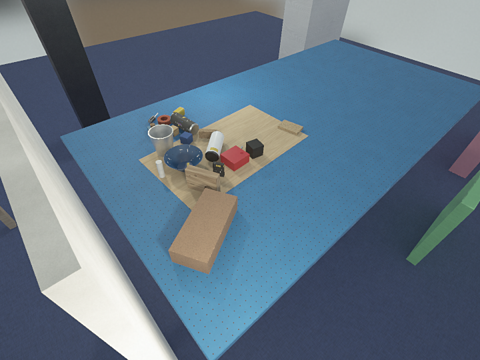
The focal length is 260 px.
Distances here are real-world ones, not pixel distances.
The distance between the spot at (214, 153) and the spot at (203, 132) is 0.163 metres.
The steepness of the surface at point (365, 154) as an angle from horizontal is 0 deg.
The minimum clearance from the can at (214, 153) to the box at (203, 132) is 0.012 metres.
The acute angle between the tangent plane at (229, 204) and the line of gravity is 89 deg.
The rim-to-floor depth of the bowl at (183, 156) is 0.049 metres.
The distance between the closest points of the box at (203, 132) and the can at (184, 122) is 0.014 metres.
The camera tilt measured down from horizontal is 45 deg.
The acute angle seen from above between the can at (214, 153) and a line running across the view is 84 deg.
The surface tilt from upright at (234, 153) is 90 deg.
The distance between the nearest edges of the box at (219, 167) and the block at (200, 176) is 0.060 metres.
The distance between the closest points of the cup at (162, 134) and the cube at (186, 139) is 0.038 metres.
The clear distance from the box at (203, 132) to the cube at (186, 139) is 0.030 metres.
